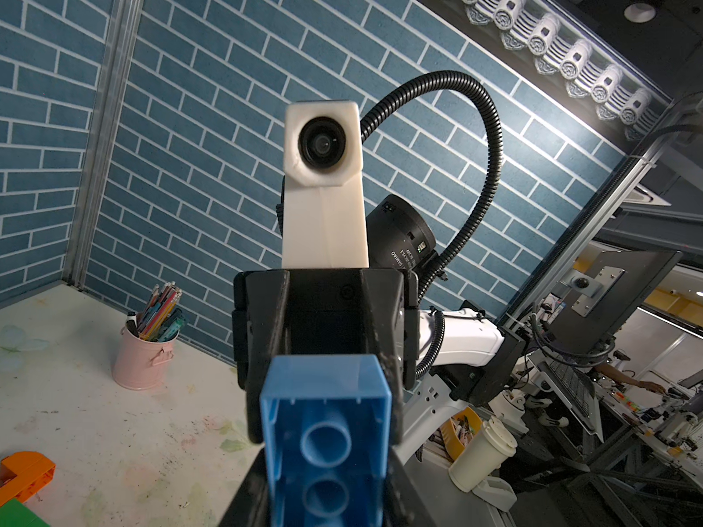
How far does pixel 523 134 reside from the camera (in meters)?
0.694

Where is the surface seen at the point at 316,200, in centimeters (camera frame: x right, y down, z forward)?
(-1.7, -2.6, 13.6)

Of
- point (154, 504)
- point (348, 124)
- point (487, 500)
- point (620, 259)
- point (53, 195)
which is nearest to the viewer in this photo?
point (348, 124)

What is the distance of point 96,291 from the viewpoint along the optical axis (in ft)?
2.385

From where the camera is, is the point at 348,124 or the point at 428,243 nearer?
the point at 348,124

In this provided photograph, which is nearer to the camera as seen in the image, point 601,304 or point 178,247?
point 601,304

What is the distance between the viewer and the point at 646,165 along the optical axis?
2.296 feet

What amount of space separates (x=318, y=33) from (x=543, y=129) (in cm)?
51.1

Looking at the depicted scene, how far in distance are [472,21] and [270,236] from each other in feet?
1.909

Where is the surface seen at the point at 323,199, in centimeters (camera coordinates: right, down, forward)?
(-1.4, -2.7, 13.6)

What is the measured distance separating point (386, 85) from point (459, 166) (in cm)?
22.9

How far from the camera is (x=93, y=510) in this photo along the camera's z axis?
35.5 centimetres

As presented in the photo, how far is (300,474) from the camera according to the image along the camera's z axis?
0.233 ft

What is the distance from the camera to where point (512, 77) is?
662mm

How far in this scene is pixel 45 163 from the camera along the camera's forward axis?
21.40 inches

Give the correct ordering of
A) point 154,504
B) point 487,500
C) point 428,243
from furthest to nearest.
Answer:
1. point 487,500
2. point 154,504
3. point 428,243

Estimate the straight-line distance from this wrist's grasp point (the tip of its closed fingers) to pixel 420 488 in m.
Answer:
0.781

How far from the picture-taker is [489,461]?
74.1cm

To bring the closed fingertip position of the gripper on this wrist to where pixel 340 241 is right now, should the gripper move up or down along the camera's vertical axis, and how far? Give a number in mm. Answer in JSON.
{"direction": "up", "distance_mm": 65}

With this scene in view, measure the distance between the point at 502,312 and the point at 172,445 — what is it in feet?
2.635

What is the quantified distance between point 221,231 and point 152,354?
0.999 feet

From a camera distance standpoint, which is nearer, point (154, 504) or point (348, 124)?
point (348, 124)

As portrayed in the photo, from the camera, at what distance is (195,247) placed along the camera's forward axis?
71.2 cm

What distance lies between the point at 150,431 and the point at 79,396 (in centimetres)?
13.6

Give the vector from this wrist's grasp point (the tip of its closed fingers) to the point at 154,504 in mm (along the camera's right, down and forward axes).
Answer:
(-289, 284, 308)

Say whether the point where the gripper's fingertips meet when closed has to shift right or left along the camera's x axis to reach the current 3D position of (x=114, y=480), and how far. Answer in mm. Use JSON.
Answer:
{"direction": "left", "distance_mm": 350}

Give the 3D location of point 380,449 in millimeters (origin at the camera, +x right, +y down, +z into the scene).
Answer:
(7, 42, 70)
